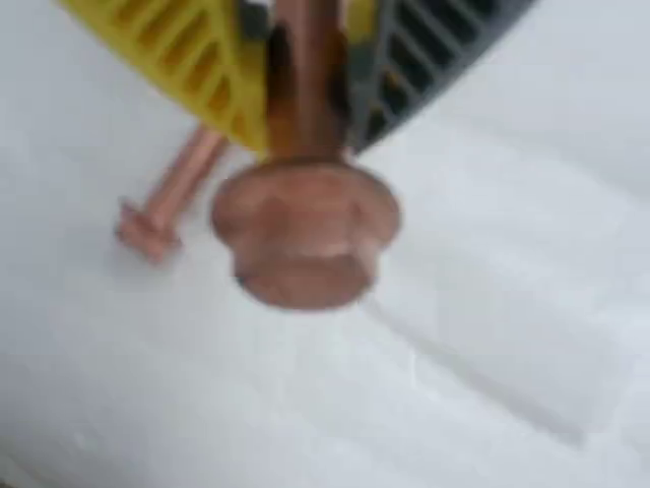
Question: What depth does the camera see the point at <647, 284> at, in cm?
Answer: Roughly 26.3 centimeters

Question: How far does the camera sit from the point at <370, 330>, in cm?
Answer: Roughly 27.1 centimeters

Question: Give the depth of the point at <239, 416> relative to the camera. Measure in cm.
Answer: Roughly 27.5 centimeters

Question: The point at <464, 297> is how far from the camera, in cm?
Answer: Roughly 26.9 centimeters

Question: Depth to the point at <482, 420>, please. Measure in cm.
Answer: Roughly 26.9 centimeters

